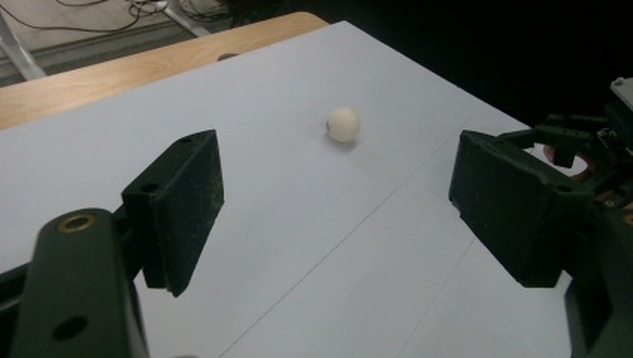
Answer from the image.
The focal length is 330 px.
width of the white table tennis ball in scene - 3.7 cm
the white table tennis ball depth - 36.2 cm
